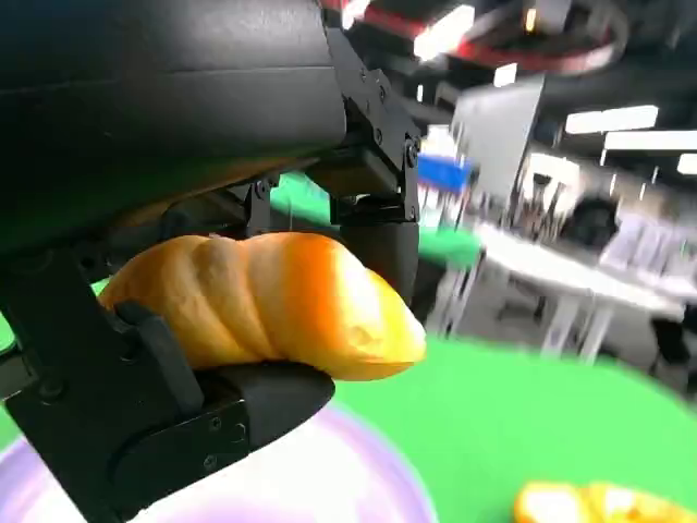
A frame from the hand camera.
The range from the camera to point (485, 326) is 102 inches.
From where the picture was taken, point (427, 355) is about 18 inches away.
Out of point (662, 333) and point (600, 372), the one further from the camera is point (662, 333).
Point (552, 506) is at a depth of 9 inches.
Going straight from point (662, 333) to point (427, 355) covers 113 inches.
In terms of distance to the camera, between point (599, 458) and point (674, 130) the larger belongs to point (674, 130).
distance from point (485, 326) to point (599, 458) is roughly 92 inches
